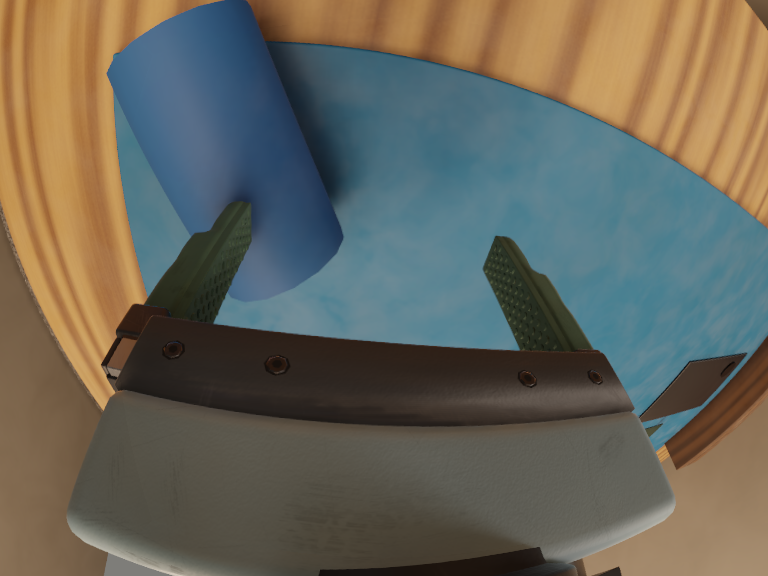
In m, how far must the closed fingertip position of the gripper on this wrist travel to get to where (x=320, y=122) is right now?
0.093

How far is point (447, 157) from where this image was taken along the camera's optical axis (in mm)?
207

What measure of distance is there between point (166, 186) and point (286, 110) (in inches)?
2.67

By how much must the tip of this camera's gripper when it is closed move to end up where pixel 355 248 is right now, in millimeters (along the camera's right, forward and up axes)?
(-16, 96, 5)

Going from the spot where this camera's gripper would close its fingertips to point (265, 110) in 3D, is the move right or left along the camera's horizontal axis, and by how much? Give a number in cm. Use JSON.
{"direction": "left", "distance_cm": 4.8}

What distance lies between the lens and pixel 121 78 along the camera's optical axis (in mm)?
96

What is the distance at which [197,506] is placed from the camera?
3.5 centimetres

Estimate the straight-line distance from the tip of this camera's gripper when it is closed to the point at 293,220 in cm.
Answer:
3.9

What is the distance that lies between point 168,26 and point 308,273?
134mm

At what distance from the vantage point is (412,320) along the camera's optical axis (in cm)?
29.3

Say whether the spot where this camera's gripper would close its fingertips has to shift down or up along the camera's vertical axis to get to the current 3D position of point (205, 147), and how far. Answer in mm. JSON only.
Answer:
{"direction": "up", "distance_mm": 35}

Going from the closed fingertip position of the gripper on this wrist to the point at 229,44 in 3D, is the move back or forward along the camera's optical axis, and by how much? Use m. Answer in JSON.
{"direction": "back", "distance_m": 0.044}

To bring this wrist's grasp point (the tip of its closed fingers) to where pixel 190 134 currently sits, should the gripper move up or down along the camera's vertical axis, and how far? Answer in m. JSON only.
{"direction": "up", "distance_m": 0.040}

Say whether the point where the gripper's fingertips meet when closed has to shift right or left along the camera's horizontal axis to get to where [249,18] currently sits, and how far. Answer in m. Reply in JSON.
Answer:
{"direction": "left", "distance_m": 0.057}

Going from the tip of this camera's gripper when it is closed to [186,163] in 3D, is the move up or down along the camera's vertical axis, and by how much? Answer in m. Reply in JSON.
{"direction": "up", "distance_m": 0.030}

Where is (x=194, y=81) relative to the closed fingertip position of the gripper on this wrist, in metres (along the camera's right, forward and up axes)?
(-0.071, -0.046, 0.059)

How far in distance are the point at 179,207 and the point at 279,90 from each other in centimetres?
7.3

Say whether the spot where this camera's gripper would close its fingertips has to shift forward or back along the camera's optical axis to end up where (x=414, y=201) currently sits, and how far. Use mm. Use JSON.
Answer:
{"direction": "forward", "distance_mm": 75}

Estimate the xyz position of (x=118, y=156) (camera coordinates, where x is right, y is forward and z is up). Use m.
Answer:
(-0.192, 0.183, 0.095)

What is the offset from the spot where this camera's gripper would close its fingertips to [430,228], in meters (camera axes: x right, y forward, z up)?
(0.037, 0.088, 0.019)
